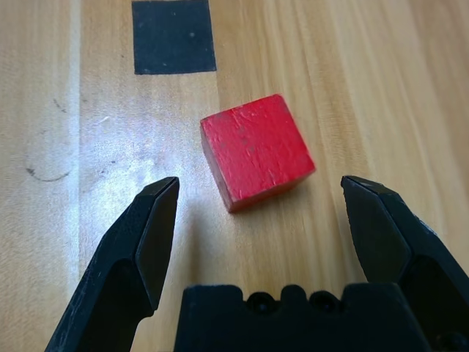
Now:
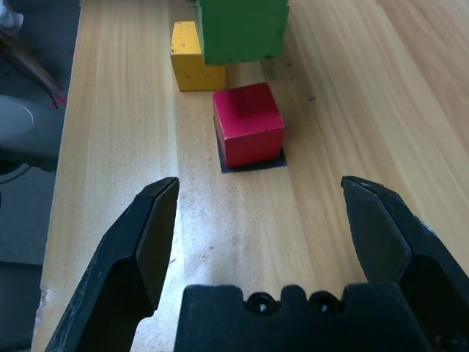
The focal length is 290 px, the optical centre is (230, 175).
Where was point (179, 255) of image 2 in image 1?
[73, 168]
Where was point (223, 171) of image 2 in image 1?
[136, 72]
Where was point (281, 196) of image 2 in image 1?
[204, 105]
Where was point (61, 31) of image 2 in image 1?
out of view
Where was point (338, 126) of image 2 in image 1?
[286, 26]
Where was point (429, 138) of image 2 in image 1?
[390, 50]
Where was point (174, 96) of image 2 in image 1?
out of view
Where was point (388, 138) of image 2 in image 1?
[344, 46]
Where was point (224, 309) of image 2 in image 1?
on the gripper
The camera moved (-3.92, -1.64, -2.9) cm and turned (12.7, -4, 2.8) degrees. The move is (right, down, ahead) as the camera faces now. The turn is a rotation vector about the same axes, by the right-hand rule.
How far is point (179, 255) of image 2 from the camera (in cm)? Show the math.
Same point in image 1: (73, 168)
Lens distortion: small
With the camera's turn undone = (73, 168) rotated by (-12.7, 4, -2.8) degrees = (97, 239)
Shift in x = 97 - 179 = -82 px
Pixels from centre = 97 - 230 = -133 px
Depth = (focal length * move right - pixels from centre * move ahead) / shift = (290 * (-3.92) - (-133) * (-2.9)) / (-82) = (-1136.8 - 385.7) / (-82) = -1522.5 / (-82) = 18.6 cm
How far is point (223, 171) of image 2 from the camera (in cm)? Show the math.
Same point in image 1: (136, 72)
Lens distortion: small
With the camera's turn undone = (136, 72) rotated by (-12.7, 4, -2.8) degrees = (159, 145)
Shift in x = 159 - 223 = -64 px
Pixels from centre = 159 - 230 = -71 px
Depth = (focal length * move right - pixels from centre * move ahead) / shift = (290 * (-3.92) - (-71) * (-2.9)) / (-64) = (-1136.8 - 205.9) / (-64) = -1342.7 / (-64) = 21.0 cm
